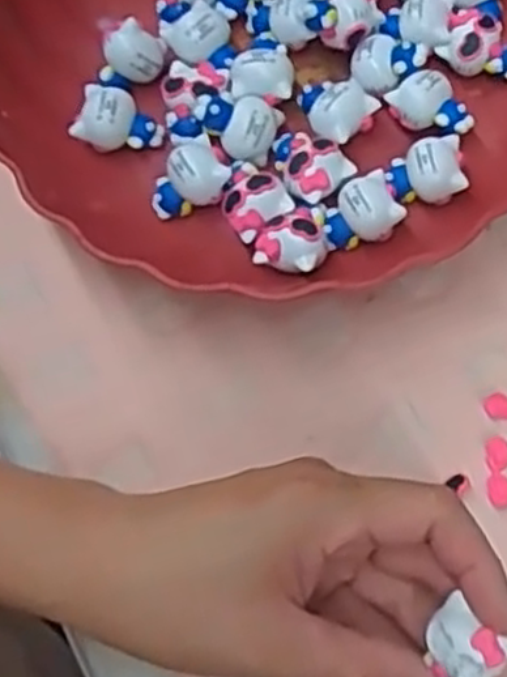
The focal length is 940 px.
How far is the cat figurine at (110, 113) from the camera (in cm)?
38.9
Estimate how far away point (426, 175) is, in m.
0.368
